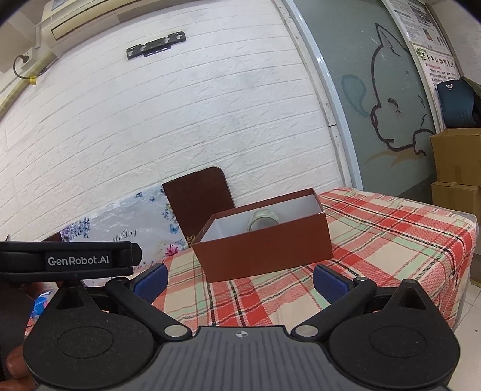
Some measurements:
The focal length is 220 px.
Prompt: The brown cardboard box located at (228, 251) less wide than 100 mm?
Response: No.

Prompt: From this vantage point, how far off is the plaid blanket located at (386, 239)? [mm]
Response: 380 mm from the camera.

